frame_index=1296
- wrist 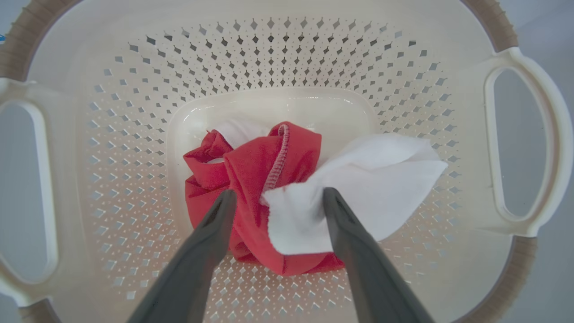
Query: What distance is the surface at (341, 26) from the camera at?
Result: Approximately 17.2 centimetres
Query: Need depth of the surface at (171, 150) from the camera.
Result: Approximately 22.9 centimetres
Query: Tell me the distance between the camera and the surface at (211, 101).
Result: Approximately 23.6 centimetres
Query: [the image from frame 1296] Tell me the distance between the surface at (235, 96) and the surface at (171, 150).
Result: Approximately 8.9 centimetres
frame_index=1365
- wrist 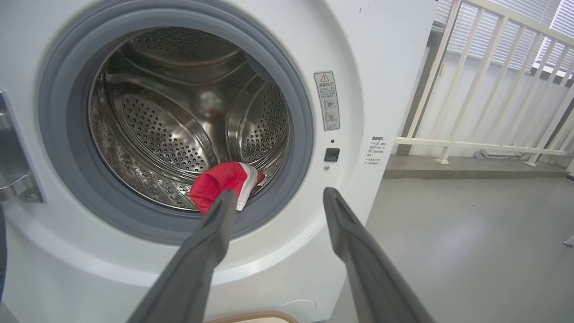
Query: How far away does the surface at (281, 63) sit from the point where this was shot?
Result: Approximately 26.7 centimetres
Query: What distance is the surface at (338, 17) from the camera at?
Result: Approximately 24.5 centimetres
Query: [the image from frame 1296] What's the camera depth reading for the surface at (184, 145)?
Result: Approximately 23.9 centimetres
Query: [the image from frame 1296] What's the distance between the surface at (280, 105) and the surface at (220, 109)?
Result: Approximately 6.7 centimetres
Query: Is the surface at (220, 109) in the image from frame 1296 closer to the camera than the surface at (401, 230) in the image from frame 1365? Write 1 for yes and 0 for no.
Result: 1
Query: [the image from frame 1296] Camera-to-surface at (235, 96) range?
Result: Approximately 23.8 centimetres
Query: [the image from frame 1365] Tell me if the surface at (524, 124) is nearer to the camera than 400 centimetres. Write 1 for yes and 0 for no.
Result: 1
